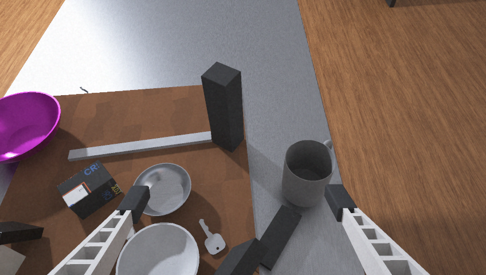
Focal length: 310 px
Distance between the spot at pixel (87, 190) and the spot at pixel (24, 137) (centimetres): 23.3 cm
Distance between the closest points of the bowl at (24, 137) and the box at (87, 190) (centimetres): 9.7 cm
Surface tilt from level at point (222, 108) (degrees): 90°
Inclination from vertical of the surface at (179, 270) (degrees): 88°
